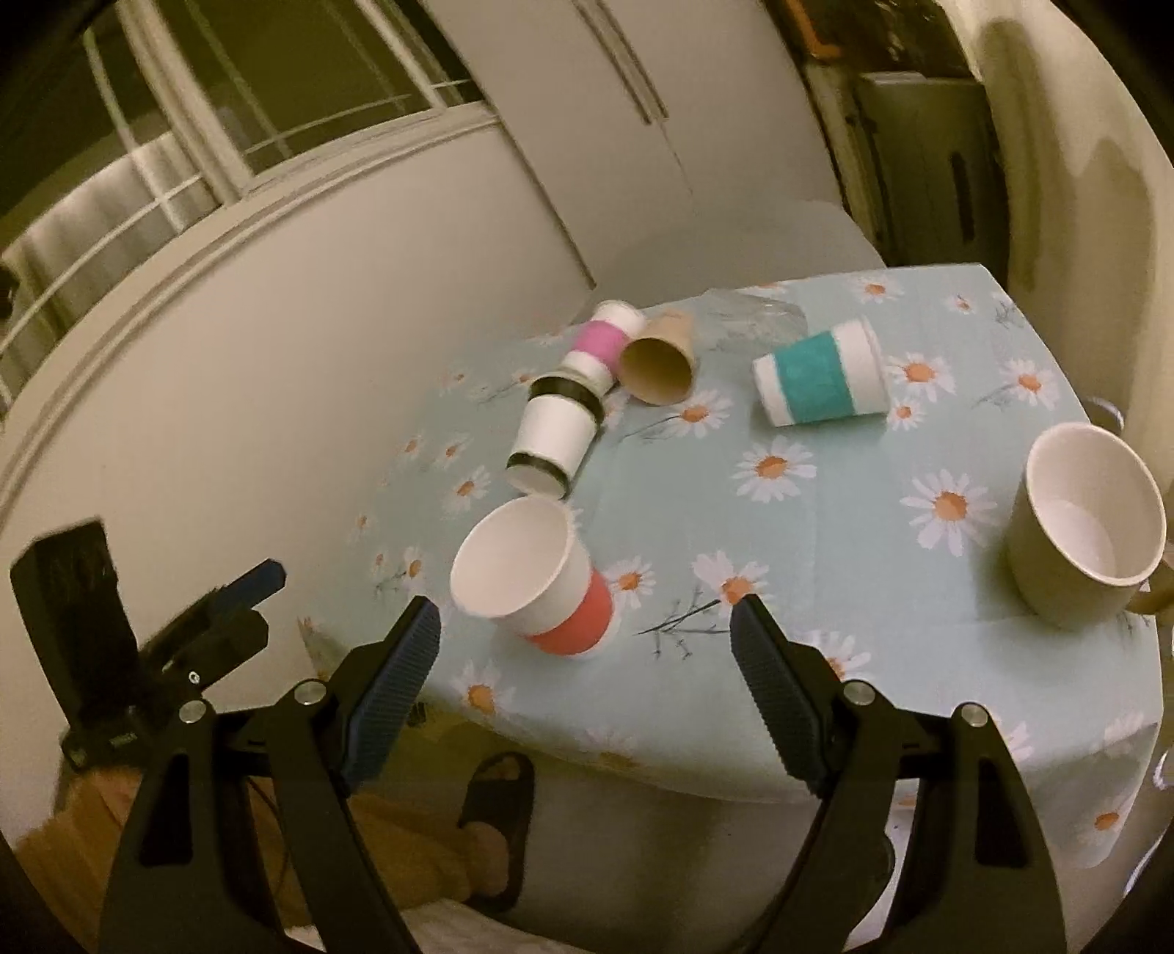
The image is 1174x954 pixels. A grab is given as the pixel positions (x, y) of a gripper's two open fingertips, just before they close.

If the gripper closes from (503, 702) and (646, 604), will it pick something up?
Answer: No

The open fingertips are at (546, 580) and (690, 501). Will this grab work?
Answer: No

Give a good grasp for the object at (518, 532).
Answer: [[484, 639], [593, 528]]

